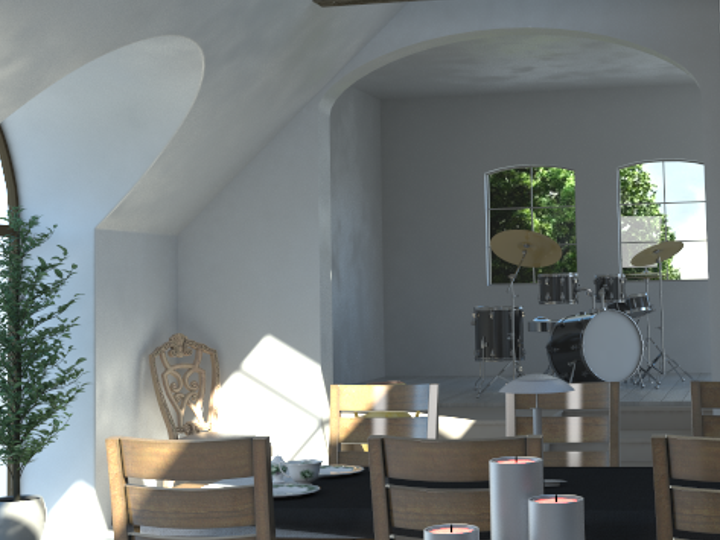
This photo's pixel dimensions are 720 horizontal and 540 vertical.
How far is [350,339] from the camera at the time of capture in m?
13.2

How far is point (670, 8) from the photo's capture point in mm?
8497

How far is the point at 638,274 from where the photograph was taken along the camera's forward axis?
12581mm

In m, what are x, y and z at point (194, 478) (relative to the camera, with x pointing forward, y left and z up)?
(3.74, 0.44, -0.56)

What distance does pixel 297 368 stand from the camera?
30.2 ft

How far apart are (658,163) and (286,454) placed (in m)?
6.15

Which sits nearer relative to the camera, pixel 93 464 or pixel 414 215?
pixel 93 464

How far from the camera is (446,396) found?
37.4 feet

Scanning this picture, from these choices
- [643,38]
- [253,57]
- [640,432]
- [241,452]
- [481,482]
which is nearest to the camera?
[241,452]

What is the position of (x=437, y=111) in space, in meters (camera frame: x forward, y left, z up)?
(14.24, -0.82, 1.68)

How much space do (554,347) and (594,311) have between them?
1.58 ft

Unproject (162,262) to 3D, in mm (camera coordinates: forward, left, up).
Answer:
(9212, 1311, 58)

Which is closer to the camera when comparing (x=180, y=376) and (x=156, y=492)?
(x=156, y=492)

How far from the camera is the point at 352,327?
13.3m

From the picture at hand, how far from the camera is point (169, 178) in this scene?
336 inches

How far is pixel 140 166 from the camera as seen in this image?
8180 millimetres

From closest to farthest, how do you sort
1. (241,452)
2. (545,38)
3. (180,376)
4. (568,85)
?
(241,452)
(180,376)
(545,38)
(568,85)

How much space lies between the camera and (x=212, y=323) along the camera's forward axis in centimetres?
937

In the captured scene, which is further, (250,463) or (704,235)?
(704,235)

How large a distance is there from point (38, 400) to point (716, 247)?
4.15m

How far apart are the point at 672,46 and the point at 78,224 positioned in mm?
3875

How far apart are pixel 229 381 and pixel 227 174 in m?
1.40

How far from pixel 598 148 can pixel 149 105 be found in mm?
6875
